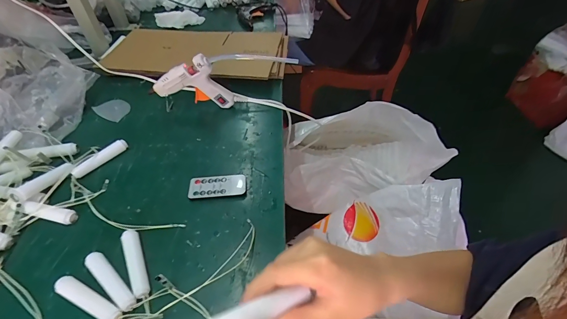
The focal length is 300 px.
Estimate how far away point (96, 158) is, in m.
0.482
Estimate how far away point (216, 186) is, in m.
0.444
